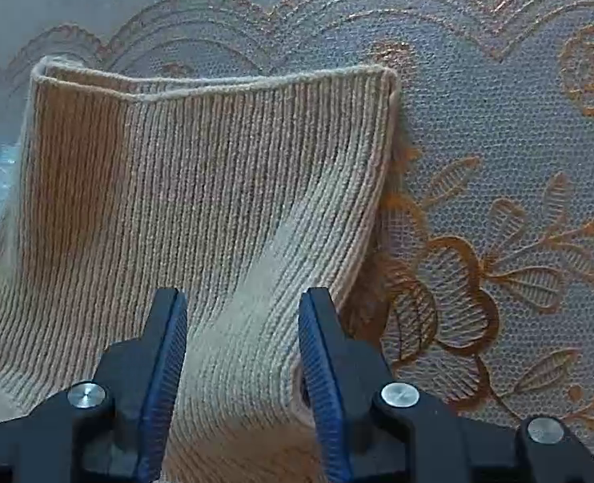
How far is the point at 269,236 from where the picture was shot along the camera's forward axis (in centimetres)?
16.8

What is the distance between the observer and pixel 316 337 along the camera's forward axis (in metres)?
0.100

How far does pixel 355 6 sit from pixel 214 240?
101mm

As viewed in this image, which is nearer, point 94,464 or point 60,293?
point 94,464

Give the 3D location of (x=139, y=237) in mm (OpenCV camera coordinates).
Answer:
(-62, -1, 187)

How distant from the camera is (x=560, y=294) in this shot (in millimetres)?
140

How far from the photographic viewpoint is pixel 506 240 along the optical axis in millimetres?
147

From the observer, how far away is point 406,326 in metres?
0.157

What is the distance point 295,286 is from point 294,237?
1.8 cm

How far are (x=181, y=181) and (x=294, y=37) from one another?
0.229 feet

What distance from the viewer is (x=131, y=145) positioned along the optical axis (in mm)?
188

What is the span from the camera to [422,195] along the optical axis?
0.157 metres

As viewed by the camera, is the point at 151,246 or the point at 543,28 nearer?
the point at 543,28

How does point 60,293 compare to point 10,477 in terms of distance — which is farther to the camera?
point 60,293

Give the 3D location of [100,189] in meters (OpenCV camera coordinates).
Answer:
(-0.081, -0.020, 0.191)

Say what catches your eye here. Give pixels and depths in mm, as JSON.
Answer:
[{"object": "collar", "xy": [203, 171], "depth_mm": 178}]

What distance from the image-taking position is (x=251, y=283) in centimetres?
16.2

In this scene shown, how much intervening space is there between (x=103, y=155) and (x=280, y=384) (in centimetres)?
11.9
